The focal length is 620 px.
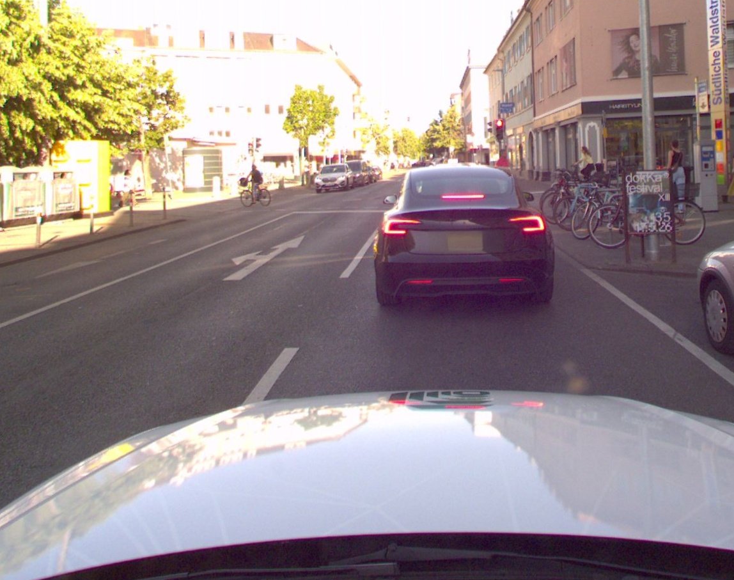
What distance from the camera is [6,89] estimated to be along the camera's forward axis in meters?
16.8

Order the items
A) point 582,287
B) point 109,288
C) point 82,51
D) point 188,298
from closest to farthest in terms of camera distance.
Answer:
1. point 582,287
2. point 188,298
3. point 109,288
4. point 82,51

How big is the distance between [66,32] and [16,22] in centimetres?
149

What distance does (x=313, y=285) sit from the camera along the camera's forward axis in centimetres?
788

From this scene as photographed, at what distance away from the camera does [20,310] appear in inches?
303

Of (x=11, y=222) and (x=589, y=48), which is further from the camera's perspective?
(x=589, y=48)

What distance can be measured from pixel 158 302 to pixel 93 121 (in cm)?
1646

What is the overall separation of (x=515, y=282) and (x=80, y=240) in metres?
12.0

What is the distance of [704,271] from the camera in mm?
4816

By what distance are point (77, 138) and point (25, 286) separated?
42.7 feet

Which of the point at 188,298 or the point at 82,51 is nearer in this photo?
the point at 188,298

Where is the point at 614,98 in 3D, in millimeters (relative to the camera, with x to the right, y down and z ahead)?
(10659, -7964, 24634)

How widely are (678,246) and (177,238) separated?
10725 millimetres

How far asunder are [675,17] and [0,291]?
81.9 feet

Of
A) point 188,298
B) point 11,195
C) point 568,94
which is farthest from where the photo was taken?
point 568,94

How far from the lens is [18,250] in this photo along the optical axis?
13.5 m

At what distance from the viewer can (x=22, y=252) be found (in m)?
13.3

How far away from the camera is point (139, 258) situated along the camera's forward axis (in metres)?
11.6

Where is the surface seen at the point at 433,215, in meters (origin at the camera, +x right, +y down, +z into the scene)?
(0.65, -0.70, 5.85)

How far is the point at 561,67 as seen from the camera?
95.2ft

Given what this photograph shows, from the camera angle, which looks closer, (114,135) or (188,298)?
(188,298)

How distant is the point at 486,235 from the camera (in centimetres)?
578

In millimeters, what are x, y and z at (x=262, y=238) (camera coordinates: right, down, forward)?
(-2098, -1124, 13224)
